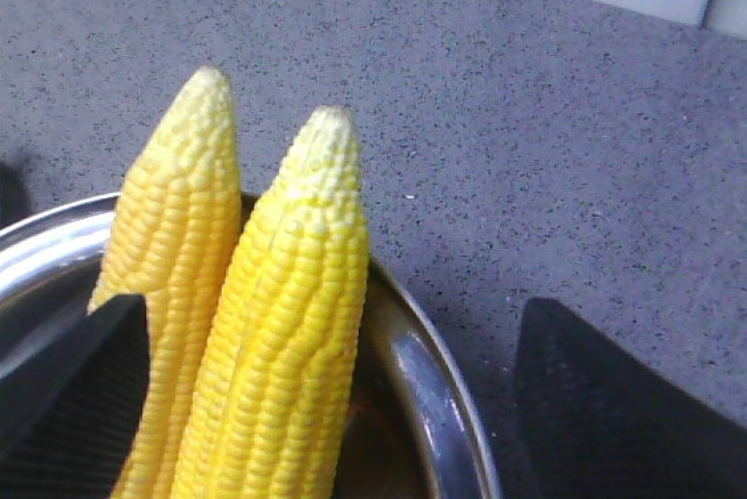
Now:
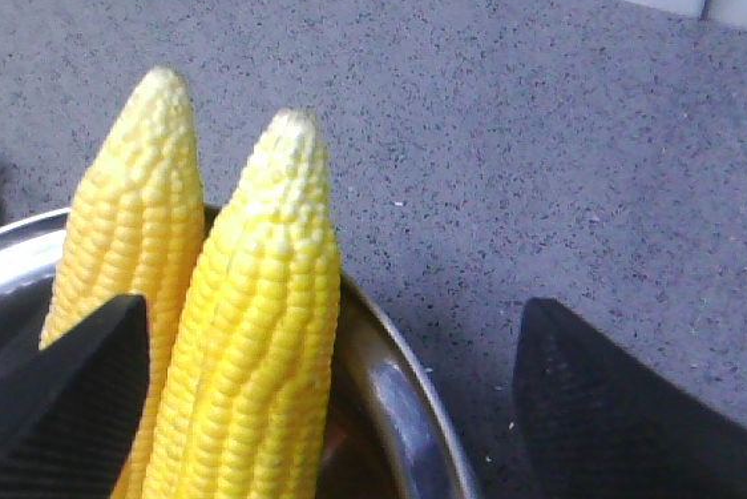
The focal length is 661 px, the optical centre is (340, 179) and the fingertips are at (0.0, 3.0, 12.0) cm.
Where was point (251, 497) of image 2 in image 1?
[284, 453]
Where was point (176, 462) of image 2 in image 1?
[215, 421]
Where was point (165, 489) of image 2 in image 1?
[204, 446]
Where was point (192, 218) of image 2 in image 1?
[232, 203]
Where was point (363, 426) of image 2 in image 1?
[382, 393]
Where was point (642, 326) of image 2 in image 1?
[641, 313]
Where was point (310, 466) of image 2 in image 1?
[337, 427]
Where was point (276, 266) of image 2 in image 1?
[313, 245]
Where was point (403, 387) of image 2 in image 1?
[424, 358]
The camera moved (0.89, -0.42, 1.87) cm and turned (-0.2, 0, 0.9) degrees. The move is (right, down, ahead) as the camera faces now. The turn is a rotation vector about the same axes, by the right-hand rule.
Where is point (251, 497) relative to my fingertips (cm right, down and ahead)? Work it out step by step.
Match in image 1: (284, 453)
Lens distortion: small
Without the rotation = (284, 453) rotated by (0.2, 0, -0.9) degrees = (288, 451)
Parallax in y = 451 − 497 = -46 px
Pixels from centre = 451 − 179 = 272 px
Depth = (focal length × move down − pixels from centre × move ahead) / parallax = (661 × (-0.42) − 272 × 1.87) / (-46) = (-277.62 − 508.64) / (-46) = -786.26 / (-46) = 17.1 cm
Right of the camera = (x − centre x) × depth / focal length = (251 − 340) × 17.1 / 661 = -2.3 cm
Down from the camera = (y − centre y) × depth / focal length = (497 − 179) × 17.1 / 661 = 8.2 cm
From the fingertips = (right, down, depth) − fingertips = (-2.3, 8.2, 17.1) − (0.0, 3.0, 12.0) = (-2.3, 5.2, 5.1) cm
Between the fingers? no
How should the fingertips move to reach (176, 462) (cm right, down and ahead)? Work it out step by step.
Match in image 1: (215, 421)
Lens distortion: small
Without the rotation = (215, 421) rotated by (0.2, 0, -0.9) degrees = (219, 420)
Parallax in x = 219 − 176 = 43 px
Pixels from centre = 219 − 340 = -121 px
Depth = (focal length × move right − pixels from centre × move ahead) / parallax = (661 × 0.89 − (-121) × 1.87) / 43 = (588.29 − (-226.27)) / 43 = 814.56 / 43 = 18.9 cm
Right of the camera = (x − centre x) × depth / focal length = (176 − 340) × 18.9 / 661 = -4.7 cm
Down from the camera = (y − centre y) × depth / focal length = (462 − 179) × 18.9 / 661 = 8.1 cm
From the fingertips = (right, down, depth) − fingertips = (-4.7, 8.1, 18.9) − (0.0, 3.0, 12.0) = (-4.7, 5.1, 6.9) cm
Between the fingers? no
